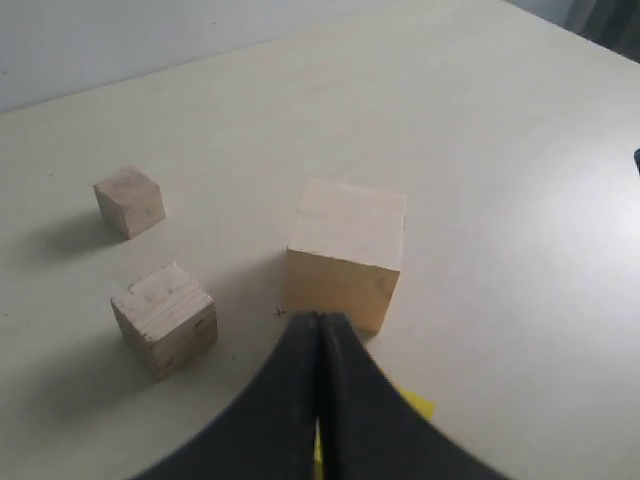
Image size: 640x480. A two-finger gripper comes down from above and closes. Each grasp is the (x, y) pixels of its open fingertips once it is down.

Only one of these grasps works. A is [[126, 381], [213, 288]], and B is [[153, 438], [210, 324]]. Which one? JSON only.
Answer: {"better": "A", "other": "finger_hits_object"}

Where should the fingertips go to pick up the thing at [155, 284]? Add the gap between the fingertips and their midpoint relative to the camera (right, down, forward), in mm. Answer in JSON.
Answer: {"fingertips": [[103, 338], [229, 316]], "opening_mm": 86, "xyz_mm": [-108, 79, 356]}

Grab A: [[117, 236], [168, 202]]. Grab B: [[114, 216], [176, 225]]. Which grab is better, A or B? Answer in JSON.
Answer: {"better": "A", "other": "finger_hits_object"}

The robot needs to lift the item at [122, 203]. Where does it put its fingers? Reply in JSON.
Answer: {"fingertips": [[106, 235], [166, 194]]}

